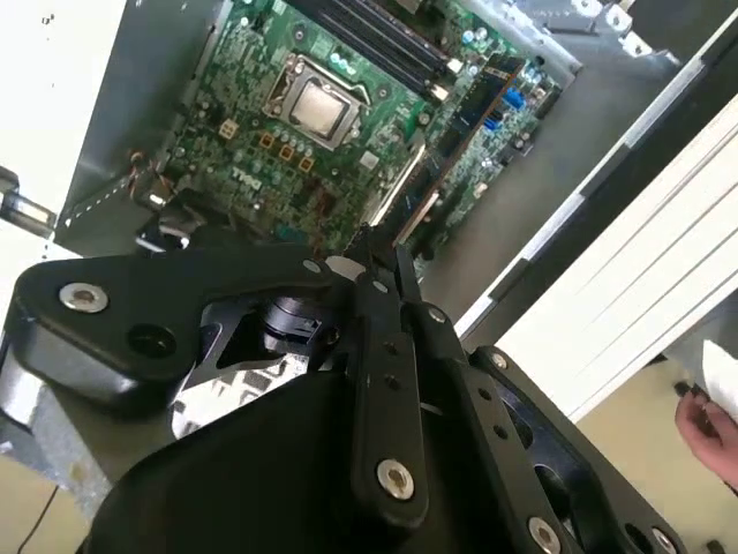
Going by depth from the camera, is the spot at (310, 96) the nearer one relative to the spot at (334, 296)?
no
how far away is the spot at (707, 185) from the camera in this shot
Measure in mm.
About 413 millimetres.
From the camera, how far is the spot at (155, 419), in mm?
67 millimetres from the camera.
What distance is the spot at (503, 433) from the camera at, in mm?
Estimated at 82 millimetres.
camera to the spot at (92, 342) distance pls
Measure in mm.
Estimated at 63 millimetres.
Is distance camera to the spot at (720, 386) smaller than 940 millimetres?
yes
